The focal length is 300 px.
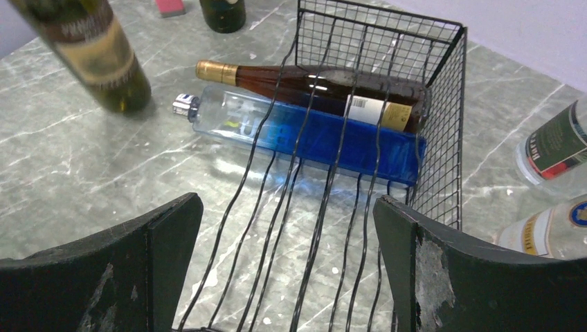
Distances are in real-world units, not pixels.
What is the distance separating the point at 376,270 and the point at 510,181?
23.5cm

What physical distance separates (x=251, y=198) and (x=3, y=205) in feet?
1.029

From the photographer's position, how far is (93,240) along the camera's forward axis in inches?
3.44

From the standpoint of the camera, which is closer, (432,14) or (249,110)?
(249,110)

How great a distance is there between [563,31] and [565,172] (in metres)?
0.255

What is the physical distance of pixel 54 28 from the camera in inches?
11.03

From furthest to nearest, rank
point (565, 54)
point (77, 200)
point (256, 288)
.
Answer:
point (565, 54)
point (77, 200)
point (256, 288)

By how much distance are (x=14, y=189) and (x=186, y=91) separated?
0.841 ft

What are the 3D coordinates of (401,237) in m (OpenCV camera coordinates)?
(0.038, 0.027, 0.110)

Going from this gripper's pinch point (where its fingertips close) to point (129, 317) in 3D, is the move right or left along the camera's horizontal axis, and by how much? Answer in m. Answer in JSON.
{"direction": "left", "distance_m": 0.044}

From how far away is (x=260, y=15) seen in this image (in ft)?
1.809

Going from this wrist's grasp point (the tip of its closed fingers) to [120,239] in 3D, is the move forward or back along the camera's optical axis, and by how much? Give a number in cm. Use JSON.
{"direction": "back", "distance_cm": 6.3}

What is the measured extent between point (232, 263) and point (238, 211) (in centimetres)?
6.4

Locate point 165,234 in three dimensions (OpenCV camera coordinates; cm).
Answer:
(-4.9, 2.6, 11.0)

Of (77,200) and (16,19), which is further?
(16,19)

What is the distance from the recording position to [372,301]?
34.0cm

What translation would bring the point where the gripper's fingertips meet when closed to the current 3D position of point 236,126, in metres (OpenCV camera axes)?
(-0.068, -0.063, 0.206)

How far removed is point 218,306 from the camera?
32.9 centimetres

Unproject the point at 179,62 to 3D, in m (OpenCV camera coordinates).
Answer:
(-0.197, -0.169, 0.494)

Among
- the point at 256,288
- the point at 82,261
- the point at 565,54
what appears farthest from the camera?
the point at 565,54

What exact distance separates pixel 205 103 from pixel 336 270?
255 millimetres

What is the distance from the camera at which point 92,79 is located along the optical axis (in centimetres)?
34.7

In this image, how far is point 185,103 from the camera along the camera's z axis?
1.223ft

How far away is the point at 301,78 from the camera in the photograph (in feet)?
1.310

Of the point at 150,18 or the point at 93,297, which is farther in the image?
the point at 150,18

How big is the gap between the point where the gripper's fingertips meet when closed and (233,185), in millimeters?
264

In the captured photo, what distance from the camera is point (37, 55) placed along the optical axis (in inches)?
19.34
